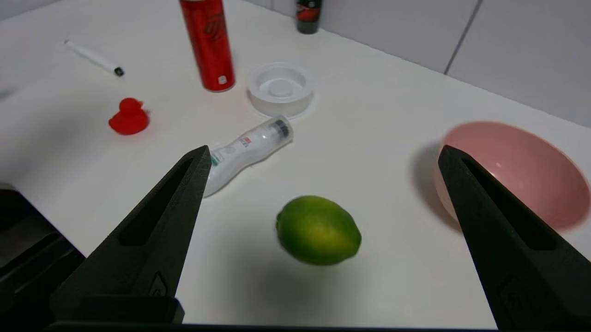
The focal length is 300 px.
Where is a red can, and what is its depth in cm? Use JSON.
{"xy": [212, 73], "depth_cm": 45.6}
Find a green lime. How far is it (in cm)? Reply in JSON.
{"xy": [319, 234], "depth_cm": 27.6}
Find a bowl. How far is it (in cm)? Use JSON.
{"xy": [530, 166], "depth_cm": 35.5}
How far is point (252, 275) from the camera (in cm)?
30.6
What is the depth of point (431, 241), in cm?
33.9
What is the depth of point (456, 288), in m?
0.307
